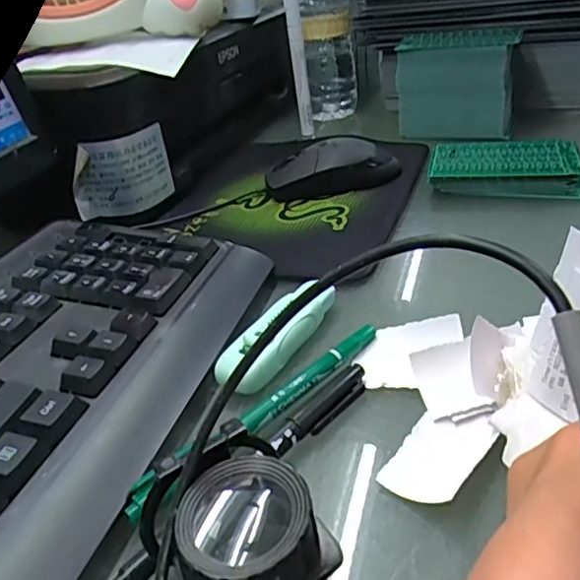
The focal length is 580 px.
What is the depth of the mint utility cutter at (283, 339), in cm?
30.2
